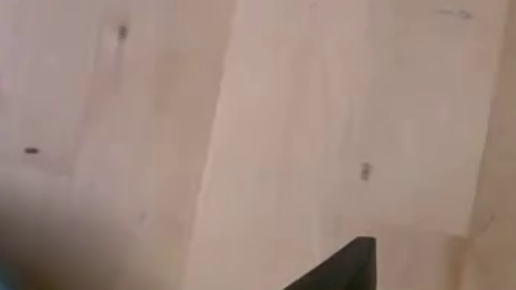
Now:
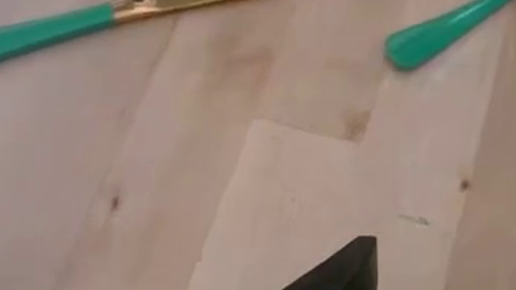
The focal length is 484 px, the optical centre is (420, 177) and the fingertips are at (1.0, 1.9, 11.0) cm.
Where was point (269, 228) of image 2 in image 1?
[291, 42]
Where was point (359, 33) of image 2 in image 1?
out of view
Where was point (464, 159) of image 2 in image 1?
out of view
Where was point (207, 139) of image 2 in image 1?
out of view
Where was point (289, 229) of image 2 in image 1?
[312, 41]
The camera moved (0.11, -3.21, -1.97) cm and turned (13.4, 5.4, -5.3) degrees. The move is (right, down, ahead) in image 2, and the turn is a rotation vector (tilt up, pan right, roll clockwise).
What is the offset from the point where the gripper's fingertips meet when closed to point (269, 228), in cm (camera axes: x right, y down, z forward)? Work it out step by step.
Match in image 1: (291, 42)
Lens distortion: small
Corrected for the turn = (291, 42) rotated by (-13.4, -5.4, 5.3) degrees = (255, 143)
Disparity in y = 143 - 228 = -85 px
Pixels from centre = 143 - 177 = -34 px
Depth = (focal length × move down - pixels from centre × move ahead) / disparity = (484 × (-3.21) - (-34) × (-1.97)) / (-85) = (-1553.64 - 66.98) / (-85) = -1620.62 / (-85) = 19.1 cm
Right of the camera = (x - centre x) × depth / focal length = (269 - 420) × 19.1 / 484 = -6.0 cm
Down from the camera = (y - centre y) × depth / focal length = (228 - 177) × 19.1 / 484 = 2.0 cm
From the fingertips = (right, down, depth) - fingertips = (-6.0, 2.0, 19.1) - (1.0, 1.9, 11.0) = (-7.0, 0.1, 8.1) cm
Between the fingers? no
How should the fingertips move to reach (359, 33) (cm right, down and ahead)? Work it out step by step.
Match in image 1: out of view, so can't triangulate
Depth by eye ≈ 21.3 cm
Right of the camera = (x - centre x) × depth / focal length = (359 - 420) × 21.3 / 484 = -2.7 cm
Down from the camera = (y - centre y) × depth / focal length = (33 - 177) × 21.3 / 484 = -6.3 cm
From the fingertips = (right, down, depth) - fingertips = (-2.7, -6.3, 21.3) - (1.0, 1.9, 11.0) = (-3.7, -8.2, 10.3) cm
Between the fingers? no
